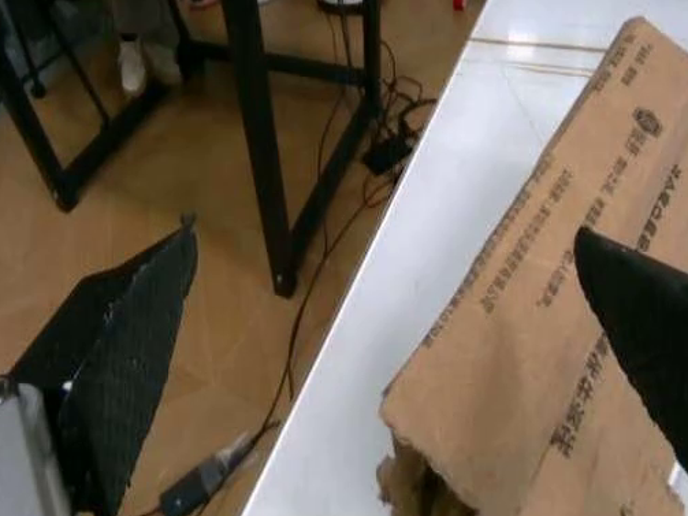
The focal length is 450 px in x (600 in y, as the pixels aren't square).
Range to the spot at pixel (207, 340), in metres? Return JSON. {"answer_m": 1.176}
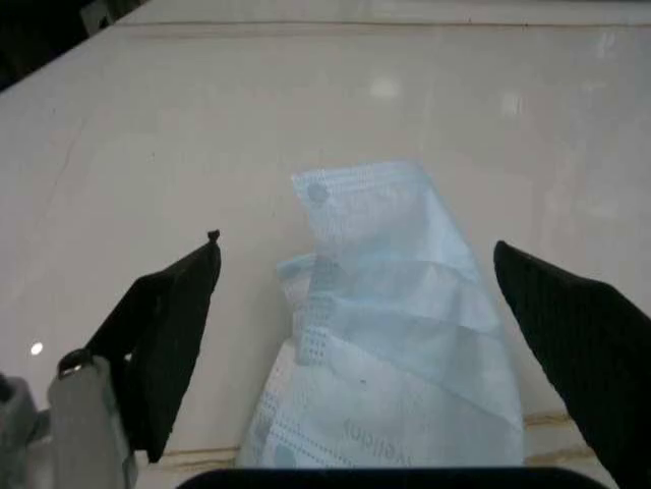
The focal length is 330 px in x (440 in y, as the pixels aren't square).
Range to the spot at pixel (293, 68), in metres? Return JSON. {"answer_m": 0.289}
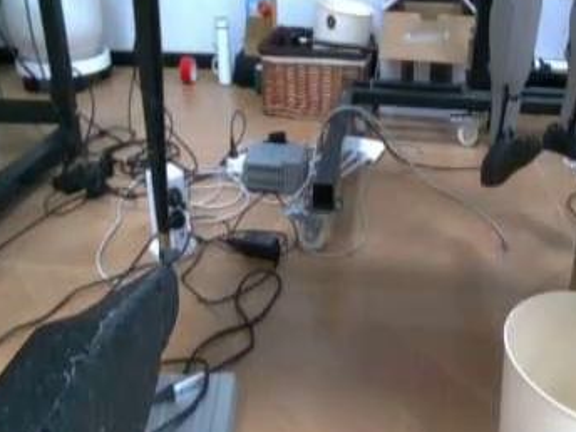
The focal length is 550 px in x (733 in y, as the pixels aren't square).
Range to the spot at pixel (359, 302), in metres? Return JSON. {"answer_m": 1.171}
